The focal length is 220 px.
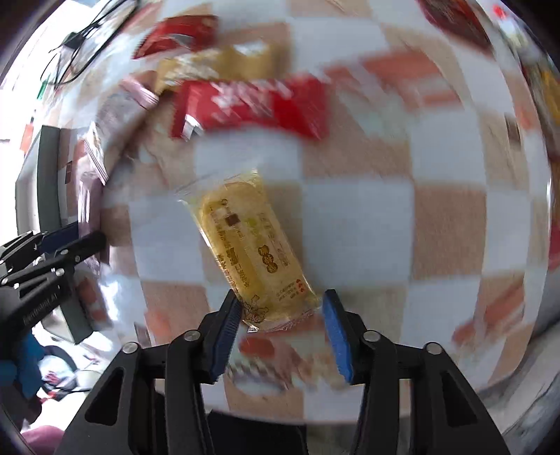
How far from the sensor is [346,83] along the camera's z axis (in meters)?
0.10

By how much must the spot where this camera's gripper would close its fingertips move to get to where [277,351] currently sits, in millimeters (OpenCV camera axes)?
(-5, 43, 10)

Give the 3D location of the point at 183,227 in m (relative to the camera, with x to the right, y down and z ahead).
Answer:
(-0.066, -0.008, 0.134)

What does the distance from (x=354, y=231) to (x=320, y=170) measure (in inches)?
1.54

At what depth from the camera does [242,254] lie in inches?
4.52

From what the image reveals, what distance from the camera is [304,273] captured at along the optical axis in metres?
0.12

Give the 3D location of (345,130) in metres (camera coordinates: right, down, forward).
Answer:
(0.036, -0.062, 0.109)

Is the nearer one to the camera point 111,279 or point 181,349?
point 181,349

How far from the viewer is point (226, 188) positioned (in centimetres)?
11.4

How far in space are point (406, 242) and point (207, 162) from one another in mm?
131

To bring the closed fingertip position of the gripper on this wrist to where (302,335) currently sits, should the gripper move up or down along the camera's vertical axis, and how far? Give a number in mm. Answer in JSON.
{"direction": "down", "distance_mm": 28}

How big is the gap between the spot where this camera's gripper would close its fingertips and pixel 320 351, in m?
0.05

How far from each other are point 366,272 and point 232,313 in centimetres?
7.9

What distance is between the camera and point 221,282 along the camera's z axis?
13.7cm

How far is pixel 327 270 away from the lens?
4.89 inches

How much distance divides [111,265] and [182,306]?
0.291ft

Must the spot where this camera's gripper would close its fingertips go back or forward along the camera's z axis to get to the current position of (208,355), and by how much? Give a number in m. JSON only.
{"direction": "back", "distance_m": 0.061}

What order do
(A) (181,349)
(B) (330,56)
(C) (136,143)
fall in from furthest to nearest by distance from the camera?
(C) (136,143)
(B) (330,56)
(A) (181,349)

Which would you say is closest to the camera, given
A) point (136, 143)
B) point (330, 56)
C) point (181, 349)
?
point (181, 349)

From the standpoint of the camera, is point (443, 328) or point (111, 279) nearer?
point (443, 328)

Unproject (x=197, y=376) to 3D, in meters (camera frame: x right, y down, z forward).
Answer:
(-0.030, 0.048, 0.061)

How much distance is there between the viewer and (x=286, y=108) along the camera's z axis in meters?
0.11

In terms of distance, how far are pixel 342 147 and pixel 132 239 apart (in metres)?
0.17

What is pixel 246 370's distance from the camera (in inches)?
5.81

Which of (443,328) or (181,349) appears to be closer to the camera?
(181,349)

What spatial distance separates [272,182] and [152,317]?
0.491 ft

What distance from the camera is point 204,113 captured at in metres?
0.12
